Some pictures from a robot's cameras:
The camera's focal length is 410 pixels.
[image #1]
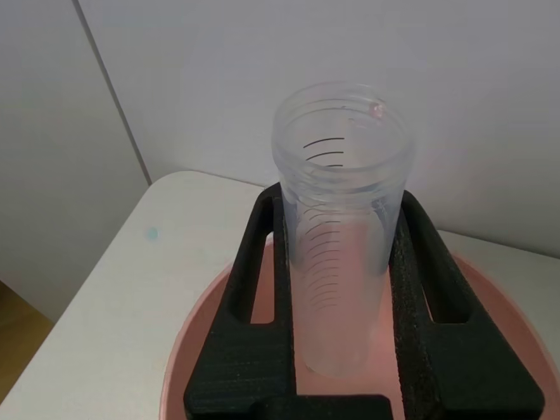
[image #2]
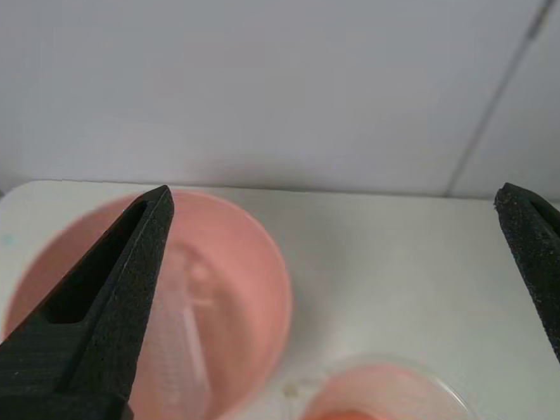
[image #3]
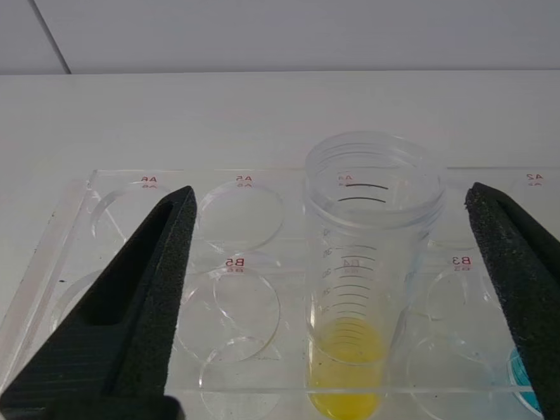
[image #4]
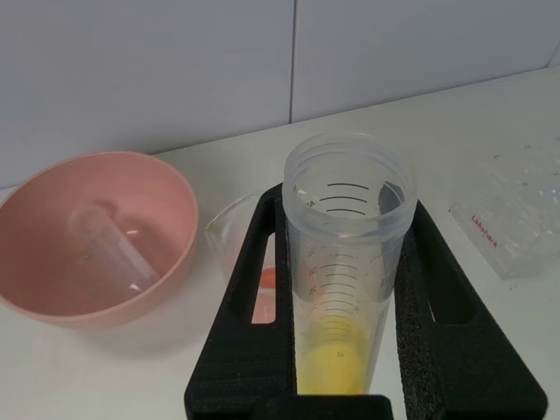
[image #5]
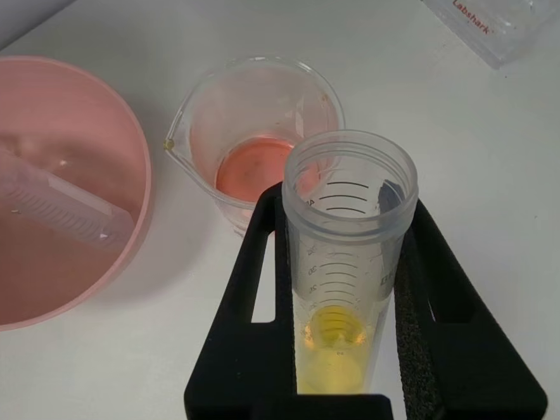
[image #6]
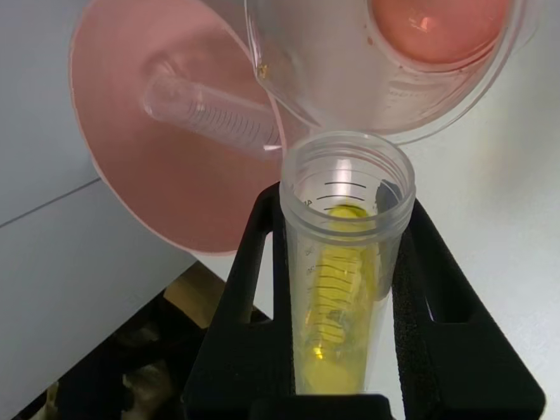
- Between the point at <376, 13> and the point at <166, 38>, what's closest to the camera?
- The point at <376, 13>
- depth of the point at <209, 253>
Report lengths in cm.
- Around 24.7 centimeters
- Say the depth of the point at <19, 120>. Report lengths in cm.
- Around 30.8 centimeters
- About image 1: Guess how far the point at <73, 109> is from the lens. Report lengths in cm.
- Around 29.0 centimeters
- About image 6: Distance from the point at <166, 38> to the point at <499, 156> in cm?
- Around 20.4 centimeters
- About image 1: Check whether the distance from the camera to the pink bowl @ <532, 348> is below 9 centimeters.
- No
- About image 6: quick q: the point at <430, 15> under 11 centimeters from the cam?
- No
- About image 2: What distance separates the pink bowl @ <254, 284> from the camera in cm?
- Around 27.2 centimeters
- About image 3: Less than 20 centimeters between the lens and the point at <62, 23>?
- No
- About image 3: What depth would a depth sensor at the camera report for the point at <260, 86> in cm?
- Around 30.9 centimeters
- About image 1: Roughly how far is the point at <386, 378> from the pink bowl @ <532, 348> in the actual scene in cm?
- Around 7.3 centimeters
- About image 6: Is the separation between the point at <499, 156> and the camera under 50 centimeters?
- Yes
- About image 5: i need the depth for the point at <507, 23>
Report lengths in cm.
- Around 32.9 centimeters
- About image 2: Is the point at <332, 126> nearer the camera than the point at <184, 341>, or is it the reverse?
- The point at <184, 341>
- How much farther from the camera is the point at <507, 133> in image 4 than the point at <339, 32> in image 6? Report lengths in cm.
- 25.7 centimeters
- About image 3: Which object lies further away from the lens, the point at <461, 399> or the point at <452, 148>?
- The point at <452, 148>
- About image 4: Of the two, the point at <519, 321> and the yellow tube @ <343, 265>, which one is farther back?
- The point at <519, 321>
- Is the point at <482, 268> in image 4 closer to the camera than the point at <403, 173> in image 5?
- No
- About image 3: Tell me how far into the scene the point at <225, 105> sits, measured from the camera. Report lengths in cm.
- Around 29.7 centimeters
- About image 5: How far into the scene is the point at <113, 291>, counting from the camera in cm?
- Around 29.4 centimeters
